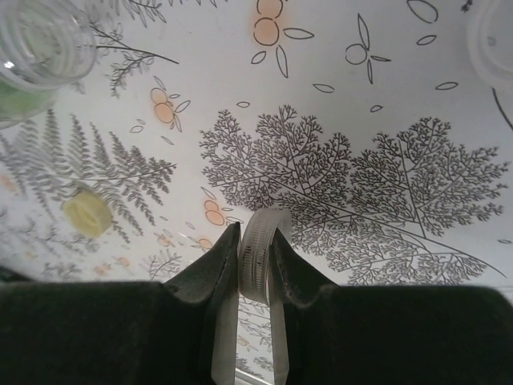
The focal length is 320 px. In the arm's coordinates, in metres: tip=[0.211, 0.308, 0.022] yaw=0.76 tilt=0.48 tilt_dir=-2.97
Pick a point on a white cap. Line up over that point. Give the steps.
White cap: pixel (258, 259)
Where the gripper would land: (263, 218)
Offset right in the image ≈ 0.012 m
Offset up in the image ≈ 0.008 m (measured in the arm's xy plane; from this camera angle, the point appears below the landing spot)
Image right, in the arm's axes = (cos(yaw), sin(yaw)) = (cos(0.76), sin(0.76)) = (0.725, 0.689)
Image up, in the arm's axes = (-sin(yaw), cos(yaw)) = (-0.689, 0.725)
Move = offset right × image right + offset up × image up = 0.012 × (0.725, 0.689) + 0.008 × (-0.689, 0.725) = (0.003, 0.014) m
Target = tip + move = (0.211, 0.308) + (0.003, 0.014) = (0.214, 0.322) m
Distance to move = √(0.003² + 0.014²) = 0.014 m
Lined up before moving (within 0.02 m)? 0.014 < 0.02, so yes
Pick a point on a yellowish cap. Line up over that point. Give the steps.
Yellowish cap: pixel (86, 213)
Where the gripper would land: (263, 218)
Offset right in the image ≈ -0.115 m
Offset up in the image ≈ -0.024 m
Image right, in the arm's axes = (cos(yaw), sin(yaw)) = (cos(0.76), sin(0.76)) = (0.725, 0.689)
Image up, in the arm's axes = (-sin(yaw), cos(yaw)) = (-0.689, 0.725)
Move = offset right × image right + offset up × image up = -0.115 × (0.725, 0.689) + (-0.024) × (-0.689, 0.725) = (-0.067, -0.097) m
Target = tip + move = (0.211, 0.308) + (-0.067, -0.097) = (0.144, 0.211) m
Distance to move = √((-0.067)² + (-0.097)²) = 0.118 m
Lined up before moving (within 0.02 m)? 0.118 ≥ 0.02, so no
